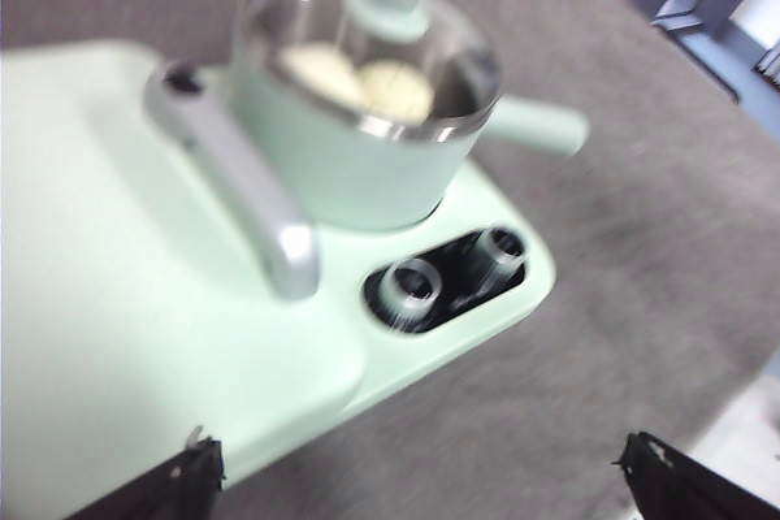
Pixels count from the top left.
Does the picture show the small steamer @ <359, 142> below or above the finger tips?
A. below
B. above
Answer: B
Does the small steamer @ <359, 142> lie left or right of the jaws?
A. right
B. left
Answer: B
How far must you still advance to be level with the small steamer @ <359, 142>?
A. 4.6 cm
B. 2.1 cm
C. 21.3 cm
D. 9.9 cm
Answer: C
